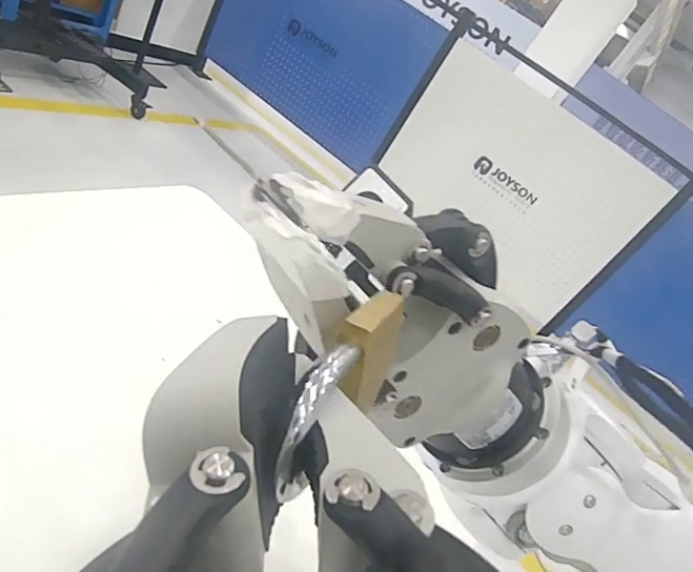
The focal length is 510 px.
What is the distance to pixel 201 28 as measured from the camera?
3.537 metres

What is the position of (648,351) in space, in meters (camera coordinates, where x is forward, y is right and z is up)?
(2.816, 1.637, -0.359)

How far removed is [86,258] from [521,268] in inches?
111.59

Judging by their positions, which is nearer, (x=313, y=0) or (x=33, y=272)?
(x=33, y=272)

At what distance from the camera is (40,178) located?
1677mm

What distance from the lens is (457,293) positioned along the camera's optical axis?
16.9 cm

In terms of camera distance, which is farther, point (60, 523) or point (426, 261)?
point (60, 523)

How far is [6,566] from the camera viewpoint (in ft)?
0.811

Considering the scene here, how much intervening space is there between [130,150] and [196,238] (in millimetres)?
1809

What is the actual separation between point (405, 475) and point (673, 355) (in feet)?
10.502

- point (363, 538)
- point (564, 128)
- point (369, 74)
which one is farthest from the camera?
point (369, 74)

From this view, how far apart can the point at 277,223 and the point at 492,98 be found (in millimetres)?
3032

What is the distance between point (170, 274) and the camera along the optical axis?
1.823ft

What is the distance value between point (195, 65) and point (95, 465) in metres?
3.802

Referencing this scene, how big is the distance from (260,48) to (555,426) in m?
3.609

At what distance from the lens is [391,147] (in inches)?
125.71

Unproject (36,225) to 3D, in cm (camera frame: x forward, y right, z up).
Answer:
(48.6, -31.1, 6.3)

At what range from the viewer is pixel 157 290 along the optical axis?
0.520 meters

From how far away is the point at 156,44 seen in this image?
3239mm

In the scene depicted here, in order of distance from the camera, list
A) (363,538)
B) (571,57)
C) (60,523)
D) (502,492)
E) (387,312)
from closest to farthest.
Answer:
1. (363,538)
2. (387,312)
3. (502,492)
4. (60,523)
5. (571,57)

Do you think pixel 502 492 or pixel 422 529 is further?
pixel 502 492

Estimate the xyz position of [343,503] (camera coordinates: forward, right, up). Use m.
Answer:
(0.087, 0.000, -0.039)

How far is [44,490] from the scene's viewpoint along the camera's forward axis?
0.293 metres
